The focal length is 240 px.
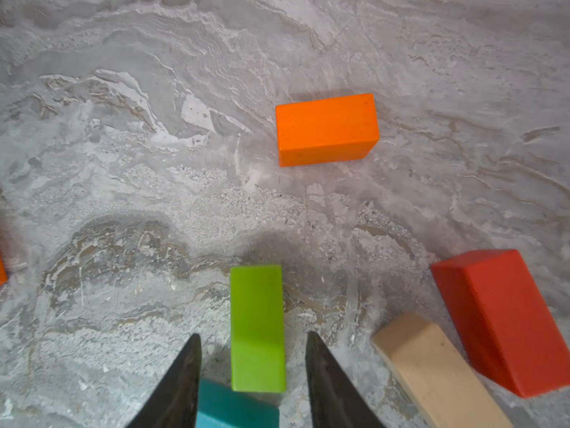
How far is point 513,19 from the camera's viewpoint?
19.1 centimetres

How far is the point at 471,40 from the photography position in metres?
0.19

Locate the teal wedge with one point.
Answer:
(234,408)

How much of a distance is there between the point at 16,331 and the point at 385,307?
0.27 metres

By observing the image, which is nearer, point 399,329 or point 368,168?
point 399,329

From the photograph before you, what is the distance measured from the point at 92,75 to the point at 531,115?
1.108ft

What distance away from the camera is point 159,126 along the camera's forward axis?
18.2cm

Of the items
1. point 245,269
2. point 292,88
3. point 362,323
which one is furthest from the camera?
point 292,88

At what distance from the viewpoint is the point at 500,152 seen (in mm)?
177

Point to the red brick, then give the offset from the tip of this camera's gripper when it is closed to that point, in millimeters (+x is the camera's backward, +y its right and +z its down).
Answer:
(505, 322), offset (-43, 123, 2)

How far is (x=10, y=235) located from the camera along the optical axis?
0.17m

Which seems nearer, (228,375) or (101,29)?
(228,375)

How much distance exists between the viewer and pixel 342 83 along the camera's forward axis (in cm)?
18.6

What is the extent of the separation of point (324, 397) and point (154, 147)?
187 millimetres

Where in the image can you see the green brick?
(257, 325)

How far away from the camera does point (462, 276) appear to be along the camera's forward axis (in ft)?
0.47

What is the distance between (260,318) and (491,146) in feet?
0.60

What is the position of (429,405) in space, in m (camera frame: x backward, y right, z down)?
(-0.133, 0.073, 0.091)

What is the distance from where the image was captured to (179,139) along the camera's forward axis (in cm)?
18.1

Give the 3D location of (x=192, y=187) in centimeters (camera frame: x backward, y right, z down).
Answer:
(-17.5, -7.1, -1.9)
